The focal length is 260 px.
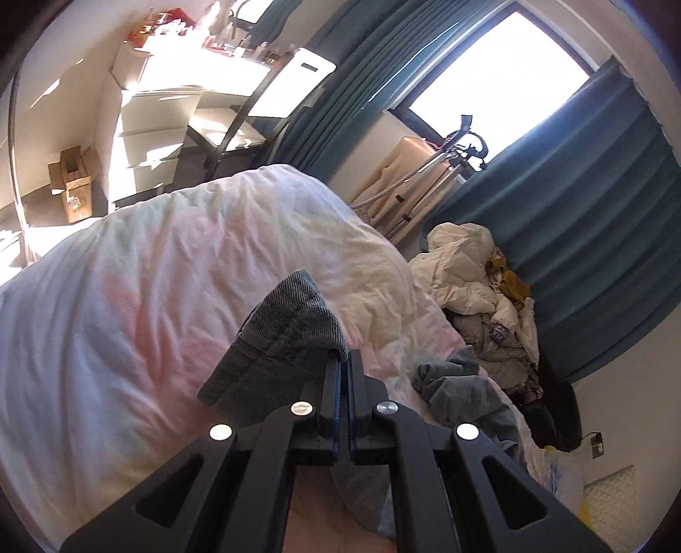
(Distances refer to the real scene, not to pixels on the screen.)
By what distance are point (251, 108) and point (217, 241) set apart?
0.759 metres

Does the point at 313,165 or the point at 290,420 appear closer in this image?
the point at 290,420

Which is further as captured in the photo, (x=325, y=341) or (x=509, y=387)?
(x=509, y=387)

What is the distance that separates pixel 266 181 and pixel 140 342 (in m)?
0.383

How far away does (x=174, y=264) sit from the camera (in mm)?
272

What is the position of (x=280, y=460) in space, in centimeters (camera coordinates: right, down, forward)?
(-1.5, 4.4, 5.6)

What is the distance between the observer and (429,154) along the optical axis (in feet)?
3.786

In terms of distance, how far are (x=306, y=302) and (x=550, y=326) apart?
1819mm

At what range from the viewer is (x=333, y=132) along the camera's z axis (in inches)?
53.96

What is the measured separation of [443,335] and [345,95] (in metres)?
1.436

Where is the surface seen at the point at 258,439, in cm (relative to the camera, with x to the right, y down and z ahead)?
(-2.3, 4.3, 6.3)

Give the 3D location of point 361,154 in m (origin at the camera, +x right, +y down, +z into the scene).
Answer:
(0.135, -0.849, 1.461)

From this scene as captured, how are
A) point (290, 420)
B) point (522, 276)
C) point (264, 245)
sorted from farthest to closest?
point (522, 276) > point (264, 245) > point (290, 420)

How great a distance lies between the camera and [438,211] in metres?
1.356

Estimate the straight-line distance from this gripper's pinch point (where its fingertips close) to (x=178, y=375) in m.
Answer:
0.196

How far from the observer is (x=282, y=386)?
13.1 centimetres

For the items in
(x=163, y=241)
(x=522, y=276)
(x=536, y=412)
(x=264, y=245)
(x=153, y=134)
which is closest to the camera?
(x=163, y=241)

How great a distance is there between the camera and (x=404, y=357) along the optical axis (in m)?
0.474

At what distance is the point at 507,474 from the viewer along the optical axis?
4.6 centimetres

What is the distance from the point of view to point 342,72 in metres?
1.164

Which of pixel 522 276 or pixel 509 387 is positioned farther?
pixel 522 276

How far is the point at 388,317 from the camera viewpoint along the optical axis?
1.535 ft

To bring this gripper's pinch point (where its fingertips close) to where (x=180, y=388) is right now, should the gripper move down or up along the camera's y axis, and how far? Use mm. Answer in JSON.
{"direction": "down", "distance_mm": 65}

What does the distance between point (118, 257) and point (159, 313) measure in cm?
8.8

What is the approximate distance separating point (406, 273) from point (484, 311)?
26.64 inches

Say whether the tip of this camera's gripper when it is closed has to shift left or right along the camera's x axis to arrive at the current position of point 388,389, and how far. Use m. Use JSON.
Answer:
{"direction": "right", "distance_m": 0.080}

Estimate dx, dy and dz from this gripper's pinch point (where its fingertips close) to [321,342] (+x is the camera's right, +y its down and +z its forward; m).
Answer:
(-0.008, -0.010, -0.009)
